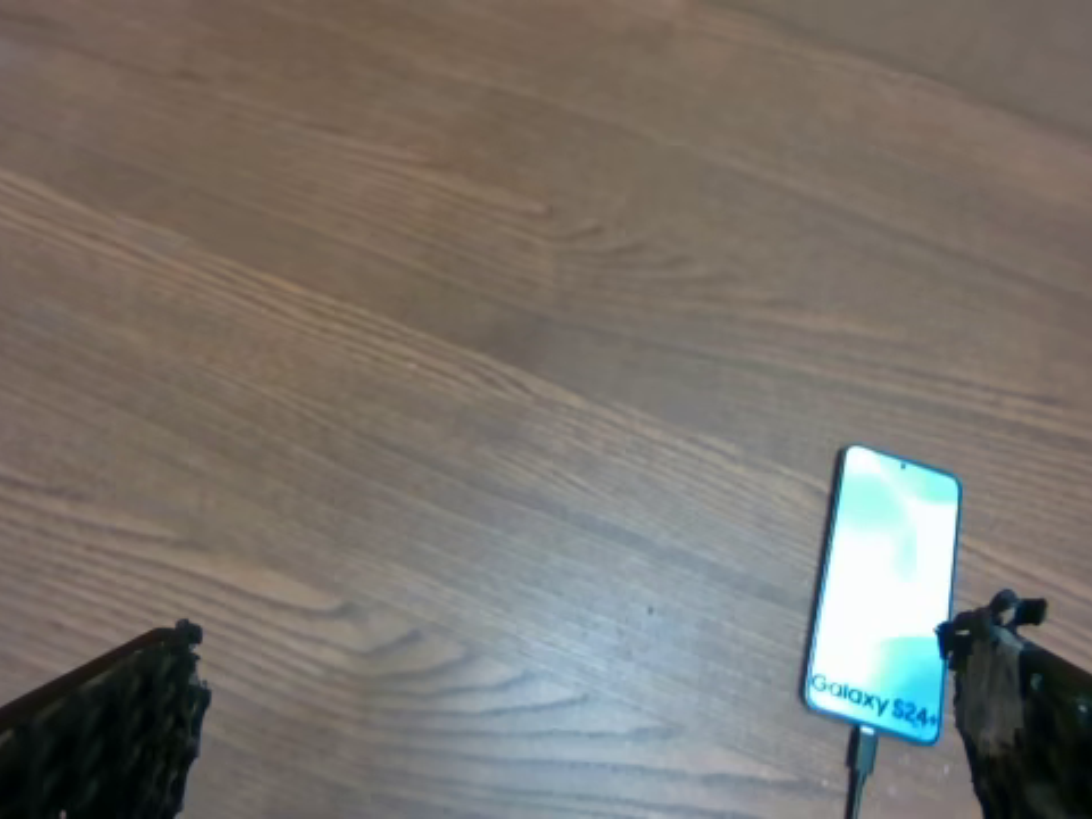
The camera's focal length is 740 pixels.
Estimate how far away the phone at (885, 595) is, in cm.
42.8
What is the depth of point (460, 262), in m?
0.47
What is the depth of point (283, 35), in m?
0.53
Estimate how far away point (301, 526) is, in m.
0.40
